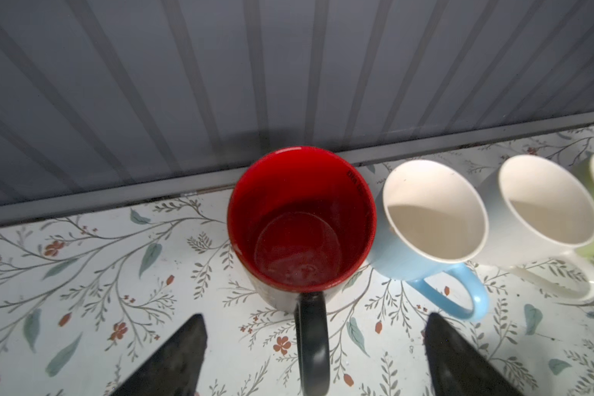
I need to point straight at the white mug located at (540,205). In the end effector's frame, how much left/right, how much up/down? 9 inches right; 2 inches down
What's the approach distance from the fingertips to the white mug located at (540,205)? about 6 inches
